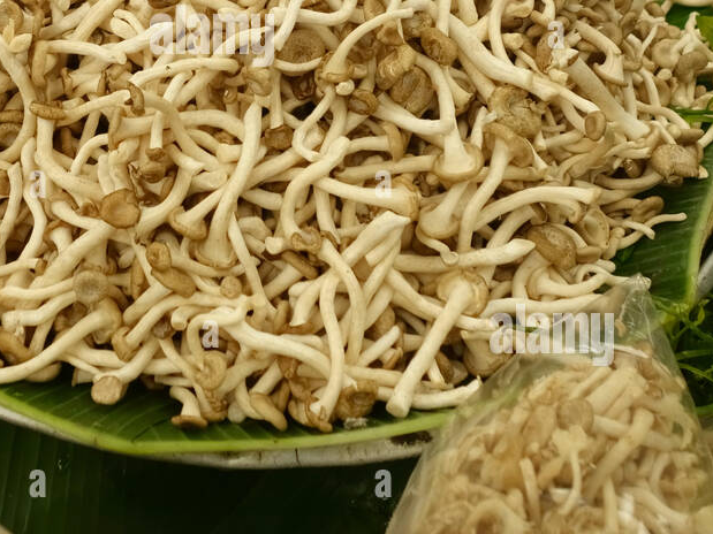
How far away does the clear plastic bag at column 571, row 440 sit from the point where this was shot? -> 490 mm.
